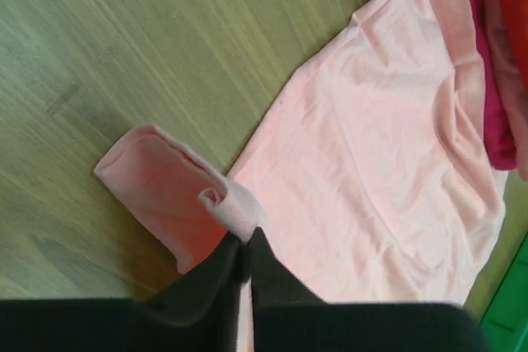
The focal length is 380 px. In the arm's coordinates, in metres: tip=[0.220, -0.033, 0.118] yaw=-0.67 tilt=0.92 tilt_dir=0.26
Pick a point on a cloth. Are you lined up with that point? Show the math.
Cloth: at (499, 139)
Spot straight below the gripper: (164, 204)
Error right in the picture: about 0.391 m
Error up in the picture: about 0.020 m
Picture right, in the arm's axes = (cos(yaw), sin(yaw)) = (cos(-0.67), sin(-0.67)) = (0.784, -0.621)
Picture up, in the arm's axes = (-sin(yaw), cos(yaw)) = (0.621, 0.784)
Move = error right * picture right + error up * picture up = 0.391 * (0.784, -0.621) + 0.020 * (0.621, 0.784) = (0.319, -0.227) m
Goal = tip + move = (0.220, -0.033) + (0.319, -0.227) = (0.539, -0.260) m
Distance to move = sqrt(0.319^2 + (-0.227)^2) = 0.392 m
Lined up (within 0.02 m)? 0.392 >= 0.02, so no
